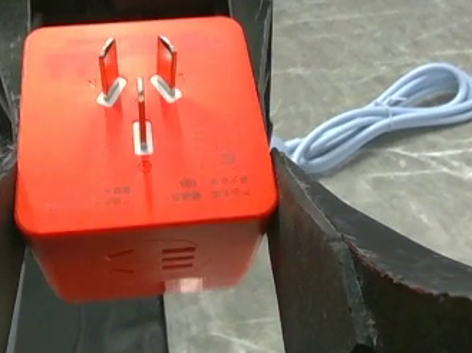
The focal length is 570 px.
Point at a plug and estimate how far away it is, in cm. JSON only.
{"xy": [147, 197], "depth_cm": 12.6}
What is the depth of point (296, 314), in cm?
11.1
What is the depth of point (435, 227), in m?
0.414
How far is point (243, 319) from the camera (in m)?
0.401
